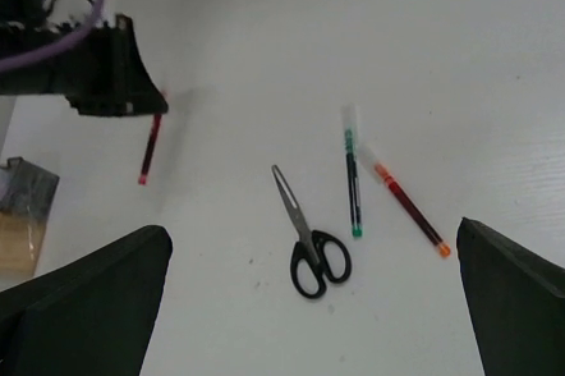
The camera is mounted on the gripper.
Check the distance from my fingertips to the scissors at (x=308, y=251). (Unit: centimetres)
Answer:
approximately 35.9 centimetres
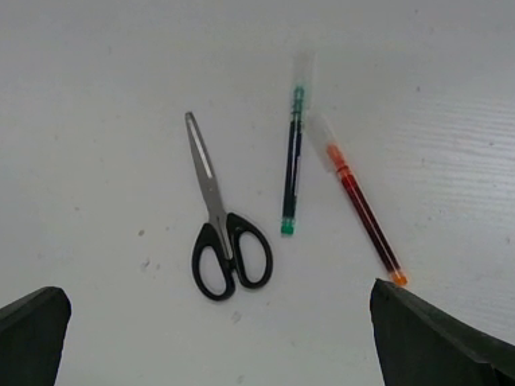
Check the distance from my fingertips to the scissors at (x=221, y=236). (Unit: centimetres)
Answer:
approximately 25.9 centimetres
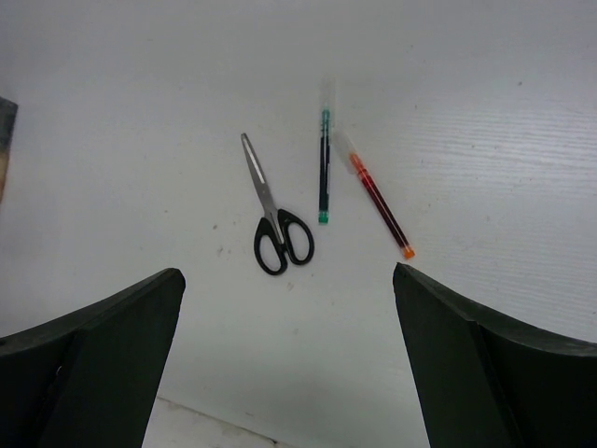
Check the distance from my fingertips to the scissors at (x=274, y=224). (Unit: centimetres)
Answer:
approximately 23.1 centimetres
